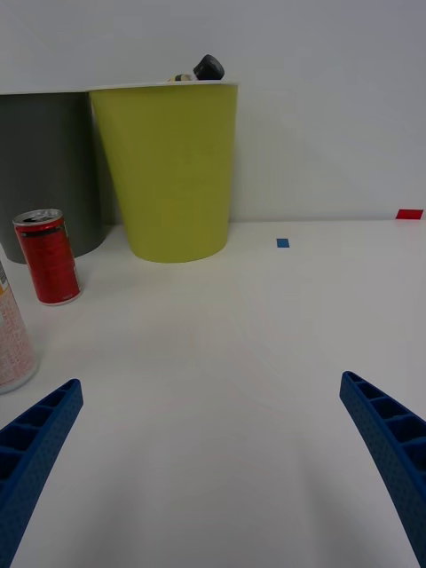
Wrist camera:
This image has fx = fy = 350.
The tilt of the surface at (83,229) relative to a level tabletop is 85 degrees.
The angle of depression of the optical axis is 29 degrees.
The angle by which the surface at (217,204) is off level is 84 degrees.
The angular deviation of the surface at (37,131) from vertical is 14 degrees.
